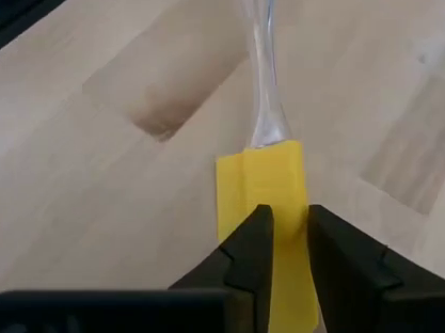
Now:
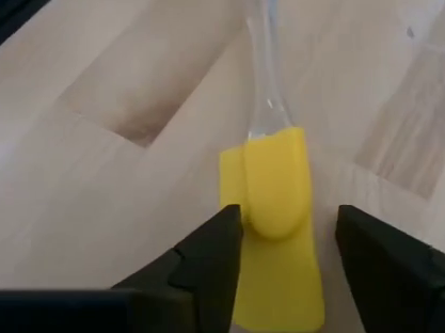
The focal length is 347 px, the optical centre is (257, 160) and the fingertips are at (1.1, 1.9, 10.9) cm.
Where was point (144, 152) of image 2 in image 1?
[161, 148]
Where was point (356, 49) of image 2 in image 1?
[370, 69]
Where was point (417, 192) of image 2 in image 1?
[417, 209]
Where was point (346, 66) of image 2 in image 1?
[358, 85]
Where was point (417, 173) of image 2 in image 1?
[419, 191]
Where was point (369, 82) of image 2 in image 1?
[380, 102]
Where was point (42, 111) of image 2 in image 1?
[62, 96]
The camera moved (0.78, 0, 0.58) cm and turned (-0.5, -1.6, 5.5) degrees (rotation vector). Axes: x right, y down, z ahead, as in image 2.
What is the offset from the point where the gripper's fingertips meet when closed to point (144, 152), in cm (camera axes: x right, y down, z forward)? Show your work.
In image 1: (161, 148)
Lens distortion: small
Without the rotation = (161, 148) rotated by (0.5, 1.6, -5.5) degrees = (170, 154)
Shift in x = 170 - 144 = 26 px
Pixels from centre = 170 - 257 = -87 px
Depth = (focal length × move right - pixels from centre × move ahead) / shift = (347 × 0.78 - (-87) × 0.58) / 26 = (270.66 - (-50.46)) / 26 = 321.12 / 26 = 12.4 cm
Right of the camera = (x - centre x) × depth / focal length = (144 - 257) × 12.4 / 347 = -4.0 cm
Down from the camera = (y - centre y) × depth / focal length = (152 - 160) × 12.4 / 347 = -0.3 cm
Offset = (right, down, depth) - fingertips = (-4.0, -0.3, 12.4) - (1.1, 1.9, 10.9) = (-5.1, -2.2, 1.5) cm
Between the fingers? no
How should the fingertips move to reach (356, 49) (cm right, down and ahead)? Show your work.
In image 1: (370, 69)
Lens distortion: small
Without the rotation = (370, 69) rotated by (0.5, 1.6, -5.5) degrees = (372, 54)
Shift in x = 372 - 356 = 16 px
Pixels from centre = 372 - 257 = 115 px
Depth = (focal length × move right - pixels from centre × move ahead) / shift = (347 × 0.78 - 115 × 0.58) / 16 = (270.66 - 66.7) / 16 = 203.96 / 16 = 12.7 cm
Right of the camera = (x - centre x) × depth / focal length = (356 - 257) × 12.7 / 347 = 3.6 cm
Down from the camera = (y - centre y) × depth / focal length = (49 - 160) × 12.7 / 347 = -4.1 cm
Offset = (right, down, depth) - fingertips = (3.6, -4.1, 12.7) - (1.1, 1.9, 10.9) = (2.5, -6.0, 1.8) cm
Between the fingers? no
